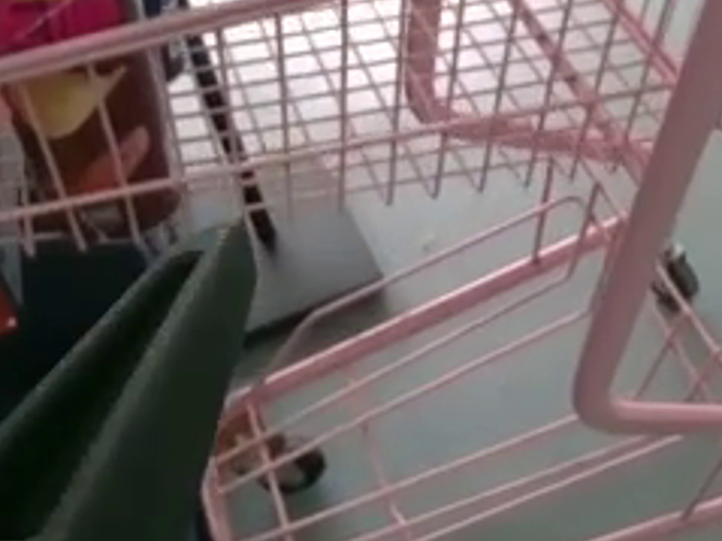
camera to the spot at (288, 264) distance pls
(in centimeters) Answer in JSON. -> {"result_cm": 131.7}
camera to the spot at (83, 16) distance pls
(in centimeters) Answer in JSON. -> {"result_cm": 42.7}
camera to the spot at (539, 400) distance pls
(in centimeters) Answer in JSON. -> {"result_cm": 110.4}
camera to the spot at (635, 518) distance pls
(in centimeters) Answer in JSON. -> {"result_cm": 99.3}
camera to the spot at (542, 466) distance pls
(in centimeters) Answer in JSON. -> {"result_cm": 104.4}
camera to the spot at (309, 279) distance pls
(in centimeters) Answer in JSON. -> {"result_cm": 129.1}
